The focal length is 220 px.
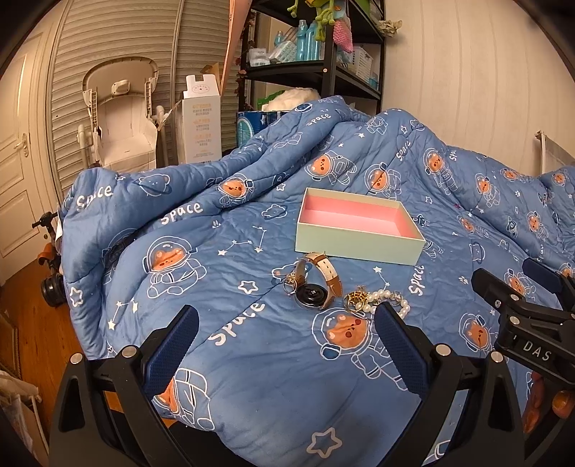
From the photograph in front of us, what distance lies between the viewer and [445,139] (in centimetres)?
101.1

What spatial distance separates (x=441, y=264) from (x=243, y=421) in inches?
14.81

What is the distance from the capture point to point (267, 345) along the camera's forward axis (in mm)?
189

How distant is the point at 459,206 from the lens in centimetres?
48.4

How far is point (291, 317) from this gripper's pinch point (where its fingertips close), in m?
0.10

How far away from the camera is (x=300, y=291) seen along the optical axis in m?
0.26

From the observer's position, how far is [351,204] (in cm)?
43.0

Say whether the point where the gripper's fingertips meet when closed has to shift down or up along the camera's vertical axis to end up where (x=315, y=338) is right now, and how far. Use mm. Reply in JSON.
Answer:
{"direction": "down", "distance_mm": 61}

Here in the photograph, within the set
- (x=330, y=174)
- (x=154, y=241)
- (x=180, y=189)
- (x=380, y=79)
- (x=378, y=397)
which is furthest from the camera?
(x=380, y=79)

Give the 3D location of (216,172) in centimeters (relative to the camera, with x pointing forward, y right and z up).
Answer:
(39.5, -13.7, 13.5)

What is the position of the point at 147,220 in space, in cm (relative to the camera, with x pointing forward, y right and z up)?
(29.7, -22.1, 3.4)

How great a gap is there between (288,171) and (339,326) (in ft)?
1.17

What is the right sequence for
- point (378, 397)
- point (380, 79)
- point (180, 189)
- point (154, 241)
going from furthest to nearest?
point (380, 79) > point (180, 189) > point (154, 241) > point (378, 397)

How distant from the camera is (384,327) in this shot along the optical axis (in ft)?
0.31

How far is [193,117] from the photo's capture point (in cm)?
51.9

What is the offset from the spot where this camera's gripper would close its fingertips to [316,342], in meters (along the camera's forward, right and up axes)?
(0.068, 0.029, -0.063)

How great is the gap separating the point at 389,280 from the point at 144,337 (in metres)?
0.32

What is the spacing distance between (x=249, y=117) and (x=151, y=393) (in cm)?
71.7

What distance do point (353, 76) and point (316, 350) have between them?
107.3 centimetres

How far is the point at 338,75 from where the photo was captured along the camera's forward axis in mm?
671

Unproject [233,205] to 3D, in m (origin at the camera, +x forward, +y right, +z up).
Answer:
(0.415, -0.104, 0.070)

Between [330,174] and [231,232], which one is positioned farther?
[330,174]

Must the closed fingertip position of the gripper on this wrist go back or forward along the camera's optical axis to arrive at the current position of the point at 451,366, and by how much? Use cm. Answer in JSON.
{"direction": "back", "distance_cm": 8.0}

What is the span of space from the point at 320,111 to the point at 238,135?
1.024 ft

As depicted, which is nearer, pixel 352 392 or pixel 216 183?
pixel 352 392

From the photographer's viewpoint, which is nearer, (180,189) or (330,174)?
(180,189)

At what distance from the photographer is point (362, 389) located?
0.494ft
